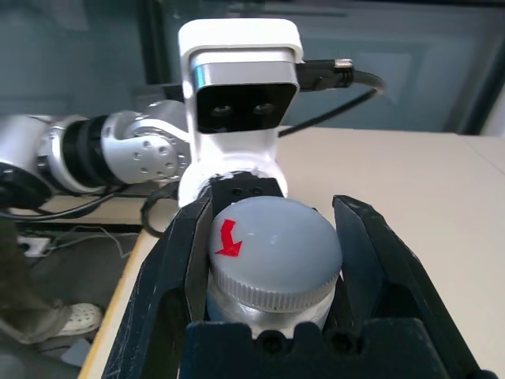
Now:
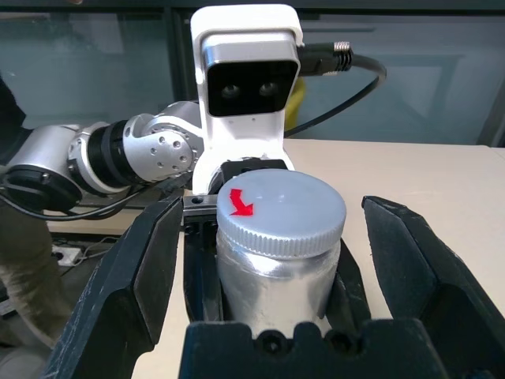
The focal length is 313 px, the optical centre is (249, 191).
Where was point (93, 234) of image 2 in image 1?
[61, 223]
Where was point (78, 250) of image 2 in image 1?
[46, 240]
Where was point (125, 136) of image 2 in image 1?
[105, 136]
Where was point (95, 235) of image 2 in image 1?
[63, 224]
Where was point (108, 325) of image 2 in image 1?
on the gripper
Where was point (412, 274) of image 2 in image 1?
on the gripper
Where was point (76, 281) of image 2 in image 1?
[46, 272]
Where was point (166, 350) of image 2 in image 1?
hidden
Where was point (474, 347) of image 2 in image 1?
on the gripper
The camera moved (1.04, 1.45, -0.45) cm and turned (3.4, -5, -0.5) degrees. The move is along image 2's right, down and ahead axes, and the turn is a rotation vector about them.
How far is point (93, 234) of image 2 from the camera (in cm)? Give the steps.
Match in image 1: (61, 223)
Lens distortion: small
Corrected for the turn = (61, 223) rotated by (-3.4, 5, 0.5) degrees = (95, 239)
Parallax in y = 239 − 234 = 5 px, too small to triangulate
Estimated depth ≈ 142.8 cm
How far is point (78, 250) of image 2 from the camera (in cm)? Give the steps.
Match in image 1: (46, 240)
Lens distortion: small
Corrected for the turn = (46, 240) rotated by (-3.4, 5, 0.5) degrees = (80, 255)
Parallax in y = 255 − 250 = 5 px, too small to triangulate
Estimated depth ≈ 132.3 cm
